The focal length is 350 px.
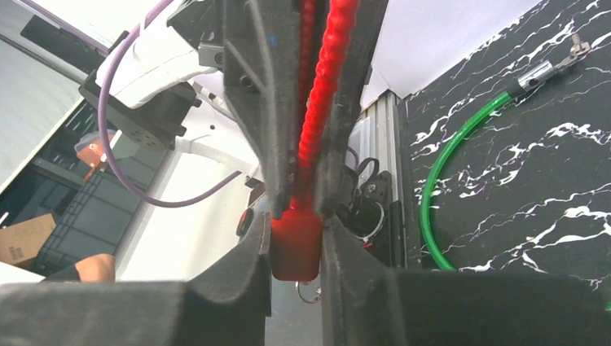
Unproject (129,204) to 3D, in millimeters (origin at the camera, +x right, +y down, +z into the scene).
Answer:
(-1141, 205, 2273)

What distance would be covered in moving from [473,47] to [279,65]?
61.5 cm

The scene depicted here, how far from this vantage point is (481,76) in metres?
0.552

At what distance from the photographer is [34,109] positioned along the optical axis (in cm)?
255.3

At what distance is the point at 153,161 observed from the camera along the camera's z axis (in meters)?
2.400

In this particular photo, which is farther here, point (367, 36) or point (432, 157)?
point (432, 157)

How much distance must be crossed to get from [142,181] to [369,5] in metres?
2.468

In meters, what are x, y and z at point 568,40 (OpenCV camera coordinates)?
(0.339, -0.172, 0.451)

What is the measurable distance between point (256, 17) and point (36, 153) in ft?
9.962

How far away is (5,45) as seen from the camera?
8.508ft

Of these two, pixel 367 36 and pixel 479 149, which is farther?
pixel 479 149

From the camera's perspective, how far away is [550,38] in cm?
47.7

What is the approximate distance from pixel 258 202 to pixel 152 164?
5.313 ft

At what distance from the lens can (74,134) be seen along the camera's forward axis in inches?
104.73

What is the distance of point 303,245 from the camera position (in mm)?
123

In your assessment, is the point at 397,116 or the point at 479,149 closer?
the point at 479,149

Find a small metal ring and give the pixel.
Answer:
[309, 292]

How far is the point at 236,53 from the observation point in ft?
0.452
